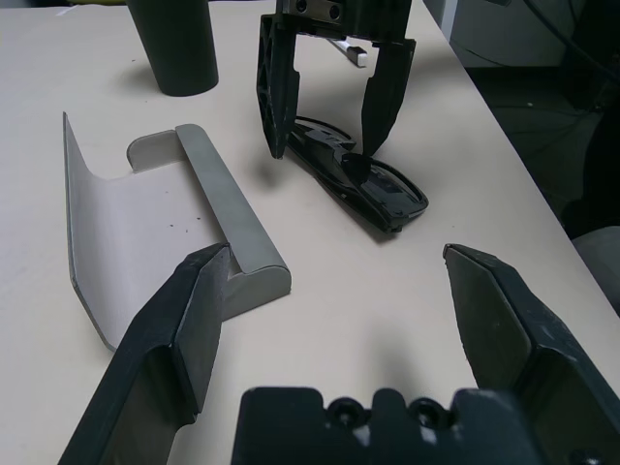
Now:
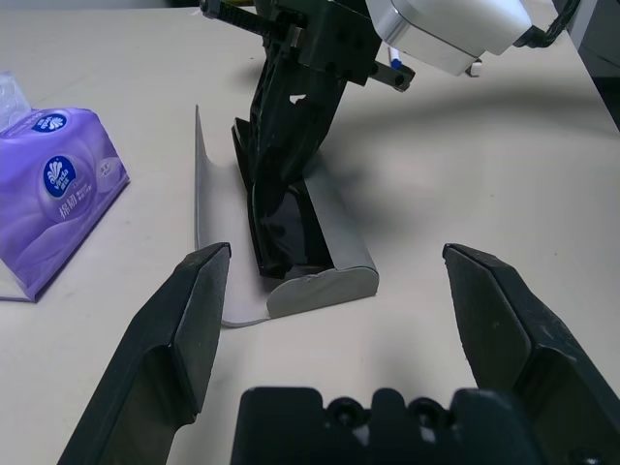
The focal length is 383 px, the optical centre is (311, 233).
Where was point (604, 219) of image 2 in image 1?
[492, 188]
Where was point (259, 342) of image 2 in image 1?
hidden
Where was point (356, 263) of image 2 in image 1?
[265, 262]
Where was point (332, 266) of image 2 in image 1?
[240, 270]
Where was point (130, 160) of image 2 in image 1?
out of view
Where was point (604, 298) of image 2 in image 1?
hidden
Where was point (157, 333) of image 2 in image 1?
on the gripper
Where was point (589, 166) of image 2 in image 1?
[473, 140]
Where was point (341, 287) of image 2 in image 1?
[253, 290]
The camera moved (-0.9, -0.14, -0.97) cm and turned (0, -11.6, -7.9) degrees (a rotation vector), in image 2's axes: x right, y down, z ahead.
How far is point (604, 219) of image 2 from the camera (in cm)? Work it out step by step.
Same point in image 1: (492, 188)
Lens distortion: small
Without the rotation = (492, 188) rotated by (0, 11.6, 7.9) degrees = (604, 217)
Disparity in y = 217 - 219 = -2 px, too small to triangulate
Depth by eye ≈ 22.1 cm
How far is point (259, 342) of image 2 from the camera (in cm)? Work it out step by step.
Same point in image 1: hidden, so can't triangulate
Depth by eye ≈ 18.4 cm
